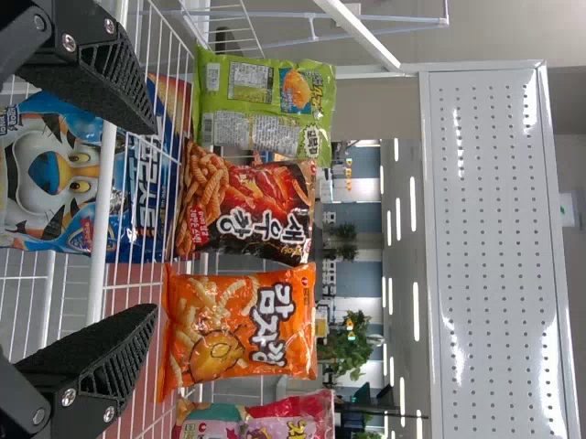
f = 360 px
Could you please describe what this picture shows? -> In a sideways view, a gripper's two black fingers are in front of a white wire rack with colorful snack bags and a blue package with a cartoon tiger, with a white pegboard panel and an indoor space beyond.
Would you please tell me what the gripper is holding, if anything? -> The gripper does not appear to be holding anything.
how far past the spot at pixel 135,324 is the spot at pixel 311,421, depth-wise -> Around 34.7 cm
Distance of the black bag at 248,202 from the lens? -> Around 48.5 cm
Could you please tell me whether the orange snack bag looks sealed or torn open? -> Sealed
